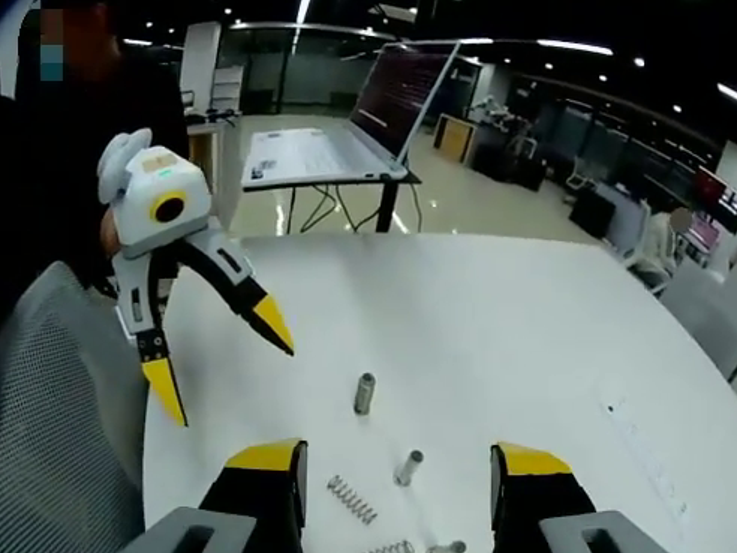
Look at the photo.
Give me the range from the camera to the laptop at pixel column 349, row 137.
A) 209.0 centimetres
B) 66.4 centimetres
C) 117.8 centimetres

B

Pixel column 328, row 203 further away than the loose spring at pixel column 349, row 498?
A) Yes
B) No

A

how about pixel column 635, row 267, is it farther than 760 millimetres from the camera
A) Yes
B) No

A

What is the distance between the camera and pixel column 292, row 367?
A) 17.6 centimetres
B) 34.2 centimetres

B

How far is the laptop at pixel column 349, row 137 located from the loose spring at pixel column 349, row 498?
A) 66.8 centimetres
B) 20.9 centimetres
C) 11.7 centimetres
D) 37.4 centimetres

A

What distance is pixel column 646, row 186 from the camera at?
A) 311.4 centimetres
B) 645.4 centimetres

A

